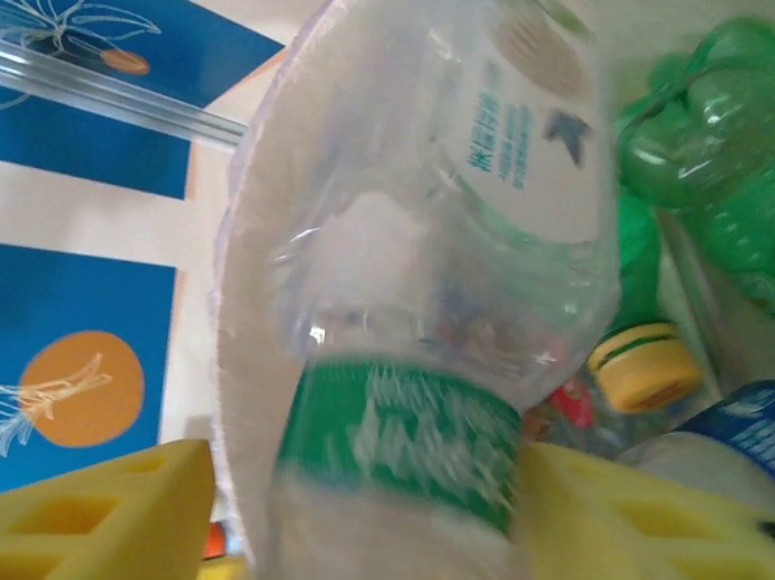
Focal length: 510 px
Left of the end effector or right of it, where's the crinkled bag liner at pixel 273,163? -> Left
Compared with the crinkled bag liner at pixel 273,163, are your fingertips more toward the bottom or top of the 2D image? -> Bottom
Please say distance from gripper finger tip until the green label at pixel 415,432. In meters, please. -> 0.017m
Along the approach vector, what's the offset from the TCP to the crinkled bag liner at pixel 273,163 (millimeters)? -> 181mm
